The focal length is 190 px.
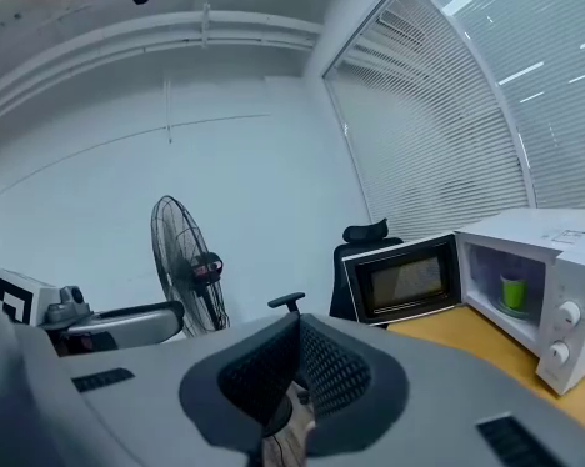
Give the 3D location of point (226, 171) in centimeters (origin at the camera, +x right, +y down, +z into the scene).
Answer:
(-54.4, -50.3, 145.3)

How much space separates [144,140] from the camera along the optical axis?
1232 millimetres

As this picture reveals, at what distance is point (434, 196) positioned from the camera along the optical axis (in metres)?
0.996

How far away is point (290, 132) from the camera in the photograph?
164.3 cm

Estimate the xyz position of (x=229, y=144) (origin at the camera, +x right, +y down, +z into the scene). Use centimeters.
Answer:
(-54.7, -75.9, 146.5)

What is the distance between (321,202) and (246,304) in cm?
108.3

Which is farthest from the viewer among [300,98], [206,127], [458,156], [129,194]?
[300,98]

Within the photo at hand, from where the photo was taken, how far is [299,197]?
5.342 ft

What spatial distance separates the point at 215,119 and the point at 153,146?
1.928 feet

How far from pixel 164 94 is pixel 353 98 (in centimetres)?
170.9

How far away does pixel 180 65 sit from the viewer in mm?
1307

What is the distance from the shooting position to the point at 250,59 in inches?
60.86

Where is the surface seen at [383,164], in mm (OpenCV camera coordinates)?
(690, -521, 1283)

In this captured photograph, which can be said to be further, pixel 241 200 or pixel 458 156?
pixel 241 200

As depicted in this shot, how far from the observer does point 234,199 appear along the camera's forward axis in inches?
57.73

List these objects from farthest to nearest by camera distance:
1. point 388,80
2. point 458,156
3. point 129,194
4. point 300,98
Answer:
1. point 300,98
2. point 129,194
3. point 388,80
4. point 458,156

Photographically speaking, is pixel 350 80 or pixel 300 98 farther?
pixel 300 98

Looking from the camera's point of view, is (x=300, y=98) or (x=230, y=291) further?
(x=300, y=98)

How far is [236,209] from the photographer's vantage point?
1.469 meters

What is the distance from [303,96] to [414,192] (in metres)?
1.520

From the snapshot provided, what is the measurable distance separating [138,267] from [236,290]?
31.11 inches

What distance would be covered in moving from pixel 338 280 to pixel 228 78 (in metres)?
2.149

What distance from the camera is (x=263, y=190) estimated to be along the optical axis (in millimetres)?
1539
